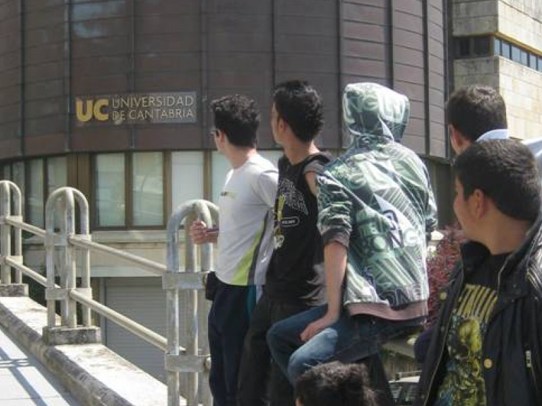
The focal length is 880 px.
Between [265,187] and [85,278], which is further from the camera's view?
[85,278]

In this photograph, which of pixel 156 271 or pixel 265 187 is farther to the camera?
pixel 156 271

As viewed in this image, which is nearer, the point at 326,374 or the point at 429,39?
the point at 326,374

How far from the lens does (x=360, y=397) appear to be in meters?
2.59

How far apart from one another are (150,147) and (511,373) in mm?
19357

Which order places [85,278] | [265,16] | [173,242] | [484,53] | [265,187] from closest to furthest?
[265,187]
[173,242]
[85,278]
[265,16]
[484,53]

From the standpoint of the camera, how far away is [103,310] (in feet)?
19.3

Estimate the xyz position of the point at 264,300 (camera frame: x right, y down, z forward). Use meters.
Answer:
(-0.03, 0.39, 3.51)

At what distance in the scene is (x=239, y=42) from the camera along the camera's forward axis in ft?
67.7

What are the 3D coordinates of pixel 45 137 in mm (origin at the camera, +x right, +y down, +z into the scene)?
(-5623, -1649, 21851)

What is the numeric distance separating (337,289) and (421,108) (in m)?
20.8

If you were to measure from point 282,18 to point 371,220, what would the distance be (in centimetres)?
1834

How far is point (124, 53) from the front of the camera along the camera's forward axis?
20870 mm

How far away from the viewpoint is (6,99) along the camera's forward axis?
22864 mm

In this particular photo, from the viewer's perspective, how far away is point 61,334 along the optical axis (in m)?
6.79

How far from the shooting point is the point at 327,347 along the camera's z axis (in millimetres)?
2854

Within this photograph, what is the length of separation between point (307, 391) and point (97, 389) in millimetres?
3094

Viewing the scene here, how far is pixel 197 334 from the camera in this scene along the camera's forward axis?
14.9 feet

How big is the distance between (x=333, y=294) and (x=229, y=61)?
59.6 ft

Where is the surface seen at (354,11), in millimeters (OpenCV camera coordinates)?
(2056, -4702, 21519)

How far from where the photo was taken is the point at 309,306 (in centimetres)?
326

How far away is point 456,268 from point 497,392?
45 cm

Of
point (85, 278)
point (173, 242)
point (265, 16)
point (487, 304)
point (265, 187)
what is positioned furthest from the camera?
point (265, 16)
